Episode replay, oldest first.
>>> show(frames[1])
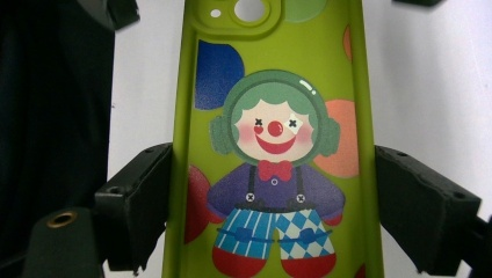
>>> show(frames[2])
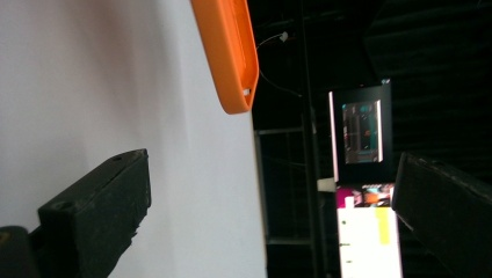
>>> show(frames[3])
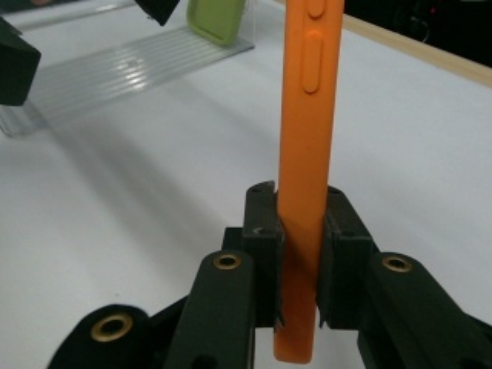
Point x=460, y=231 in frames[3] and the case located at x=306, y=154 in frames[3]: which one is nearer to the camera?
the case located at x=306, y=154 in frames[3]
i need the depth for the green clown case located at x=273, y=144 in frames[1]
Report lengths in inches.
3.3 inches
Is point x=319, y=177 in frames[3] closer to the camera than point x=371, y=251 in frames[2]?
yep
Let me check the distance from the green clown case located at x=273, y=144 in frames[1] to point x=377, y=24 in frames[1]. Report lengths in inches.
6.1 inches
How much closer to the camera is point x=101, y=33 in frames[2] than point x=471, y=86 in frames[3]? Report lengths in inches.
6.8 inches
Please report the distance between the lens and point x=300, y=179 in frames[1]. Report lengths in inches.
3.2 inches
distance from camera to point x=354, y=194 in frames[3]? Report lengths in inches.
8.6 inches
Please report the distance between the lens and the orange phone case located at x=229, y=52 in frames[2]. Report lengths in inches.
3.8 inches
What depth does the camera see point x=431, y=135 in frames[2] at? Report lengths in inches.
68.0 inches
